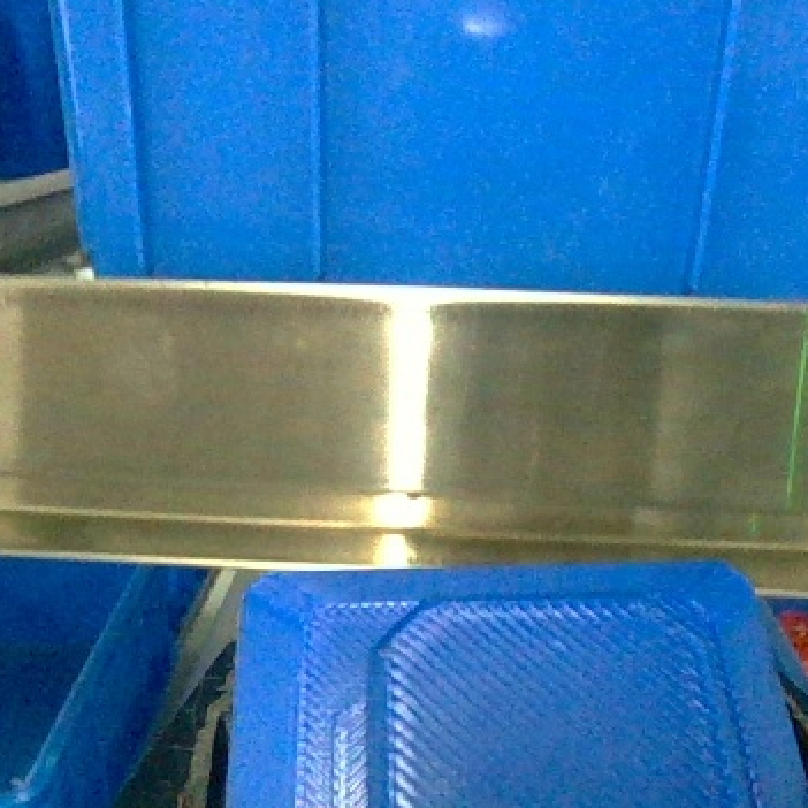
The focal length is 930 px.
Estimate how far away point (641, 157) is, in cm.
31.7
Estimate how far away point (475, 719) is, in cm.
7.0
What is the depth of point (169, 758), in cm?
7.5
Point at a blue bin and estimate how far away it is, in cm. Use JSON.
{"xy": [512, 781], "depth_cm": 6.7}
